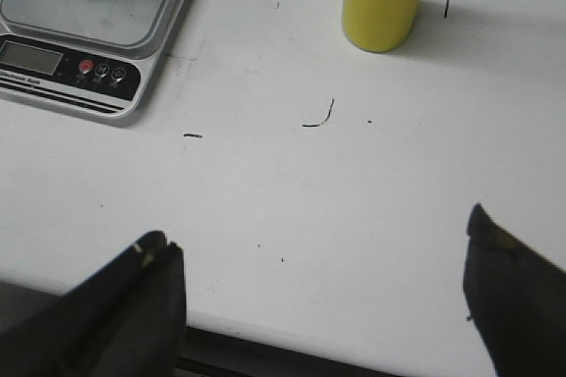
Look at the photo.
Compared with the fingertips, the scale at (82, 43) sits off to the side by 0.20 metres left.
In the gripper's forward direction, the gap from the tips to the scale measures 0.31 metres.
